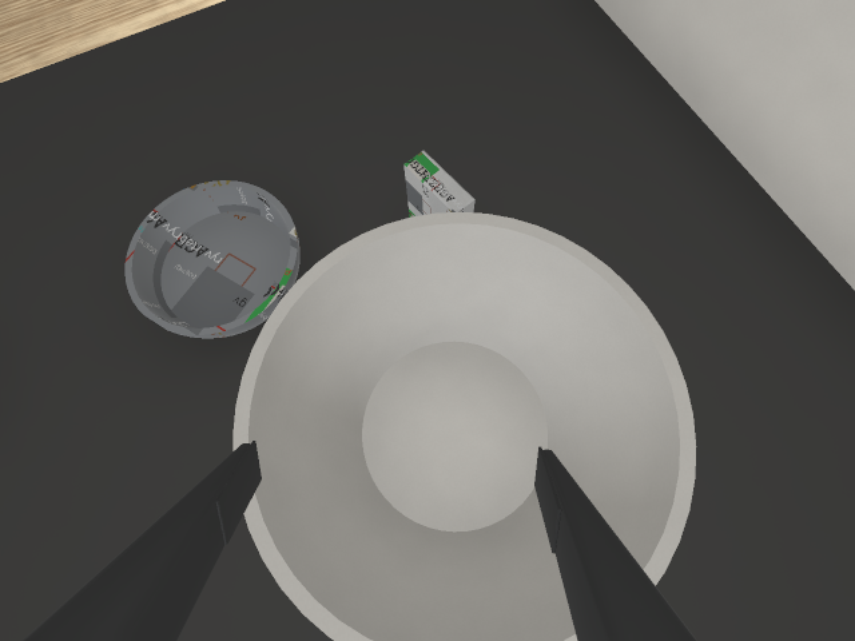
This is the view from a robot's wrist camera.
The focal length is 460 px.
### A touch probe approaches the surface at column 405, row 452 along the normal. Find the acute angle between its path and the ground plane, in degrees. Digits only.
90

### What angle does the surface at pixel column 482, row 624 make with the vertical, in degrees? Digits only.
18

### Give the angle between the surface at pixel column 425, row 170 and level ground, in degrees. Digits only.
1

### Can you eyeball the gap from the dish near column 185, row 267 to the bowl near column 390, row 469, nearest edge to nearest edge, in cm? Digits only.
3.9

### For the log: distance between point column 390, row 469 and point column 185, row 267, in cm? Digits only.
14.4

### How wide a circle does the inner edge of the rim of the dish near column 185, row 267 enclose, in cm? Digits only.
7.4

